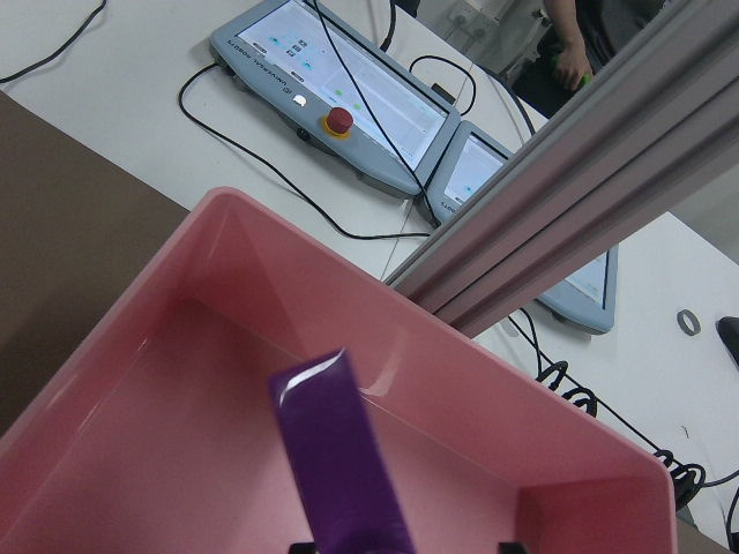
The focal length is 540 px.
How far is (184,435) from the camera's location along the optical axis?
0.30 metres

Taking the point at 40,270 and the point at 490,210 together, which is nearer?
the point at 490,210

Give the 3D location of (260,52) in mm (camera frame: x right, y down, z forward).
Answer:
(-128, -267, 629)

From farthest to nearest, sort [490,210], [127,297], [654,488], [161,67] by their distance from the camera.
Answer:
[161,67] → [654,488] → [490,210] → [127,297]

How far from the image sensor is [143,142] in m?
0.53

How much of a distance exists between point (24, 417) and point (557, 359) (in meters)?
0.59

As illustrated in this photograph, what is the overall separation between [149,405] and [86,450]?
3.8cm

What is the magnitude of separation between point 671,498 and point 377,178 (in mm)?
431

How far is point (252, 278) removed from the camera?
0.32m

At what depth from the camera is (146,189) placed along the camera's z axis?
373 mm

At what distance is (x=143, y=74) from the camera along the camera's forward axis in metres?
0.57

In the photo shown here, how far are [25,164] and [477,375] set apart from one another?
1.022ft

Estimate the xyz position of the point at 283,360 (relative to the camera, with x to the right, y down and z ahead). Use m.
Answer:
(-0.057, 0.053, 0.354)

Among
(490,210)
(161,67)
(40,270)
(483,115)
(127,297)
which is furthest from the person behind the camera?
(483,115)

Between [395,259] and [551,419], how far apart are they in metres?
0.31

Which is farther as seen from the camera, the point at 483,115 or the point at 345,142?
the point at 483,115

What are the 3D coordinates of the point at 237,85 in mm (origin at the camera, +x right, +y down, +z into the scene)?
(-155, -227, 629)

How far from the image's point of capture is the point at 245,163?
57.6cm

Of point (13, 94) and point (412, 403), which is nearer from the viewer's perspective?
point (412, 403)

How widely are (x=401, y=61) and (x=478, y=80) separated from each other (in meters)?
0.17

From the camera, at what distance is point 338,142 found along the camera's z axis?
61.3 cm

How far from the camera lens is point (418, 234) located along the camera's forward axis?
0.64m

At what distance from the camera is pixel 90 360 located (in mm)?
214
